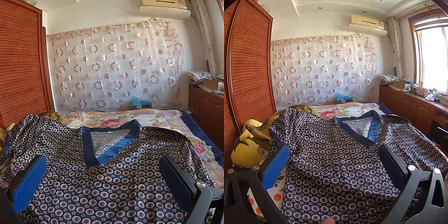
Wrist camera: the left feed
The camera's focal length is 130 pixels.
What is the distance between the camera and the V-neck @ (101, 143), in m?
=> About 0.442 meters.
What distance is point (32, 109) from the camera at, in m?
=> About 1.193 meters.
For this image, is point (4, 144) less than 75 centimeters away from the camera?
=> Yes.
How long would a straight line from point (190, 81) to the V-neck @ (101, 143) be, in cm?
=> About 244.4 centimeters.
